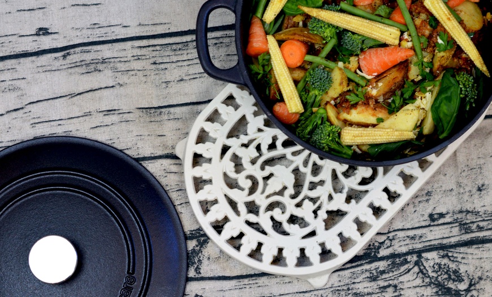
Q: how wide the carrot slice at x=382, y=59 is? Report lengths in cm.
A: Best guess: 2.0 cm.
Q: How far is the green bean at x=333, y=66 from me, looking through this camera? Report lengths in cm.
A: It's about 57.8 cm away.
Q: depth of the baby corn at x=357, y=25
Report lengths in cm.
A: I'd estimate 56.5 cm.
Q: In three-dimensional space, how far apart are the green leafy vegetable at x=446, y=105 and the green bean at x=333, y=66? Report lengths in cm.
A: It's about 10.4 cm.
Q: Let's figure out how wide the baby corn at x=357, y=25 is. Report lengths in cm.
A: It's about 1.3 cm across.
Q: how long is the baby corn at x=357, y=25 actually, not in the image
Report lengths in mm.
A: 90 mm, roughly.
